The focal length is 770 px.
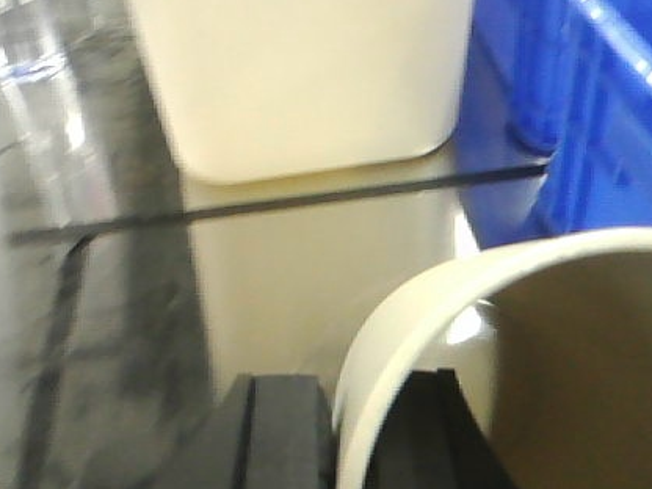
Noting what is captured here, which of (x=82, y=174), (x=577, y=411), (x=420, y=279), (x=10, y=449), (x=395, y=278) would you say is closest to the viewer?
(x=420, y=279)

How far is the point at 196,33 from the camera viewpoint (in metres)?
0.506

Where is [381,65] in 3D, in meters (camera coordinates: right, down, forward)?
(0.040, -0.127, 0.539)

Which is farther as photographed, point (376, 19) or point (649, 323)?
point (376, 19)

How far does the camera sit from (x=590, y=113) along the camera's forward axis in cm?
43.2

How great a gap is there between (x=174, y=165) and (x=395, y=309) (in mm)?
525

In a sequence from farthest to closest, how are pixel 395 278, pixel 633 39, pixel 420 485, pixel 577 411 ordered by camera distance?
pixel 395 278 > pixel 633 39 > pixel 577 411 > pixel 420 485

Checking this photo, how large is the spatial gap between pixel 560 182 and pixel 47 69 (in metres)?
0.509

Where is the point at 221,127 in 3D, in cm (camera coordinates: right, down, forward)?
(-7.5, -8.6, 56.2)

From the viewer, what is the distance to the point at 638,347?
0.152 m

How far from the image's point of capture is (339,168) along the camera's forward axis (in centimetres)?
60.1

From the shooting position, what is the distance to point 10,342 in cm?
49.7

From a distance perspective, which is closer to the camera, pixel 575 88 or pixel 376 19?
pixel 575 88

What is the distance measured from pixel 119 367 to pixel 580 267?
37.8 cm

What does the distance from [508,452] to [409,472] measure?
0.102 m

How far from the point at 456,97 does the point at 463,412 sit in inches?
19.73

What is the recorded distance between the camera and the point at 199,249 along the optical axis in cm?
55.3

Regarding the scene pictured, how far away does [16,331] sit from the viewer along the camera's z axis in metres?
0.504

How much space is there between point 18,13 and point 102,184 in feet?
0.659

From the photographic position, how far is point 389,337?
11.5 cm

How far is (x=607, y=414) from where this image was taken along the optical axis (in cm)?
16.5

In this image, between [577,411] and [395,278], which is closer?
[577,411]

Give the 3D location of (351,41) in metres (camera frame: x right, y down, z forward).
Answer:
(0.018, -0.139, 0.522)
